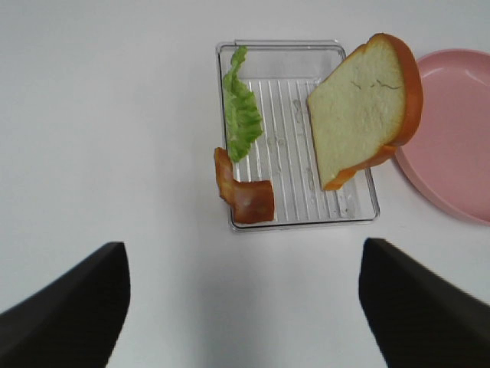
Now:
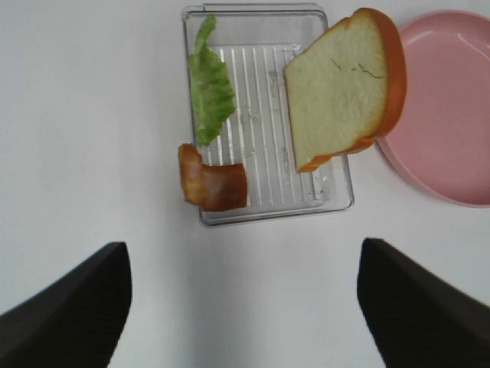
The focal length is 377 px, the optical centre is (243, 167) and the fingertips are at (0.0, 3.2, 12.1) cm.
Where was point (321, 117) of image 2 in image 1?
[344, 134]
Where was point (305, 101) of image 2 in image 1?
[327, 123]
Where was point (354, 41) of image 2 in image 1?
[371, 61]
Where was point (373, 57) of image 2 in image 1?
[390, 72]
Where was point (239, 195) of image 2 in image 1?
[267, 209]
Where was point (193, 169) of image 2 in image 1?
[226, 172]
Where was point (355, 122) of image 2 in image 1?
[377, 131]
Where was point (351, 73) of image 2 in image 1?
[371, 89]
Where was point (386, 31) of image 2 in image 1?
[400, 49]
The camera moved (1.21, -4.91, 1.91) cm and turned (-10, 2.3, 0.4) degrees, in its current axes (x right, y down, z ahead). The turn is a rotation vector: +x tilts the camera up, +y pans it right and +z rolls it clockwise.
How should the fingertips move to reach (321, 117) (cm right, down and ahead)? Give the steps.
In image 1: (344, 134)
Lens distortion: small
With the camera's turn undone = (344, 134) rotated by (10, -2.3, -0.4) degrees = (330, 66)
Shift in y = 66 − 117 = -51 px
Pixels from centre = 66 − 167 = -101 px
Depth = (focal length × move down − pixels from centre × move ahead) / shift = (377 × (-4.91) − (-101) × 1.91) / (-51) = (-1851.07 − (-192.91)) / (-51) = -1658.16 / (-51) = 32.5 cm
Right of the camera = (x − centre x) × depth / focal length = (321 − 243) × 32.5 / 377 = 6.7 cm
Down from the camera = (y − centre y) × depth / focal length = (117 − 167) × 32.5 / 377 = -4.3 cm
Offset = (right, down, depth) − fingertips = (6.7, -4.3, 32.5) − (0.0, 3.2, 12.1) = (6.7, -7.5, 20.4) cm
Between the fingers? no
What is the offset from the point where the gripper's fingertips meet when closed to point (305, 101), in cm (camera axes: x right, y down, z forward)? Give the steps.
In image 1: (327, 123)
Lens distortion: small
With the camera's turn undone = (327, 123) rotated by (10, -2.3, -0.4) degrees = (313, 54)
Shift in y = 54 − 101 = -47 px
Pixels from centre = 54 − 167 = -113 px
Depth = (focal length × move down − pixels from centre × move ahead) / shift = (377 × (-4.91) − (-113) × 1.91) / (-47) = (-1851.07 − (-215.83)) / (-47) = -1635.24 / (-47) = 34.8 cm
Right of the camera = (x − centre x) × depth / focal length = (305 − 243) × 34.8 / 377 = 5.7 cm
Down from the camera = (y − centre y) × depth / focal length = (101 − 167) × 34.8 / 377 = -6.1 cm
Offset = (right, down, depth) − fingertips = (5.7, -6.1, 34.8) − (0.0, 3.2, 12.1) = (5.7, -9.3, 22.7) cm
Between the fingers? no
